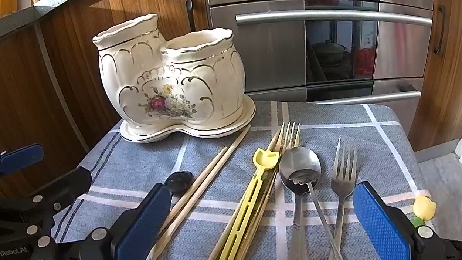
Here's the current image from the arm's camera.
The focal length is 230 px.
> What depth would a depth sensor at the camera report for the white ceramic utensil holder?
roughly 211mm
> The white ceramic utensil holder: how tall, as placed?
roughly 148mm
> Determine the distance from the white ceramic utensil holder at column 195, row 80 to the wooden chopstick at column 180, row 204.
roughly 118mm
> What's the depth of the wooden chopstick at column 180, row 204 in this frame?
roughly 193mm
